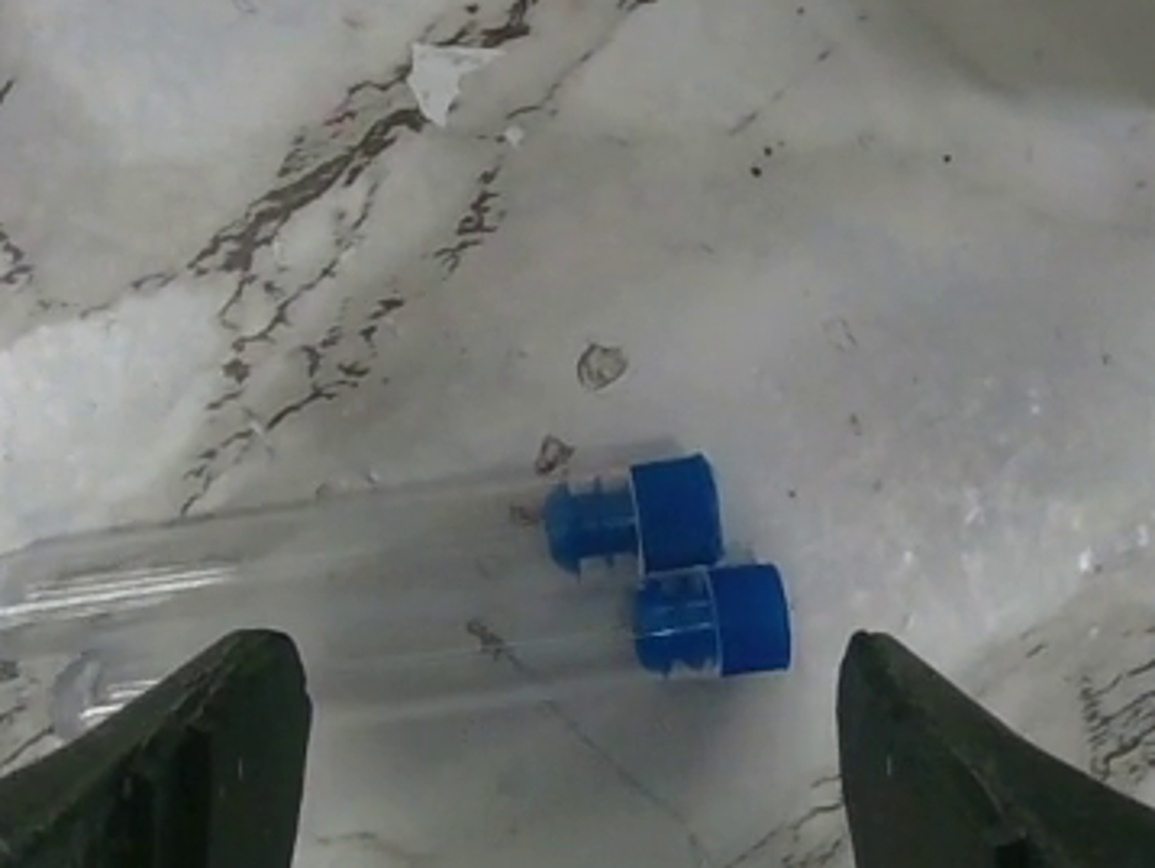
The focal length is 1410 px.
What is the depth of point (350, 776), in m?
0.17
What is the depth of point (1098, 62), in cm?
16.4
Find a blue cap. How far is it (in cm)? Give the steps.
Location: (708, 611)
Edges: (633, 630), (787, 616)
Apparent size = √((787 - 633)² + (630 - 616)²) = 155 px
Actual size ≈ 1.8 cm
Distance from the camera = focal length · actual size / apparent size = 1410 · 1.8 / 155 = 16.4 cm
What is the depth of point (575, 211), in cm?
16.2
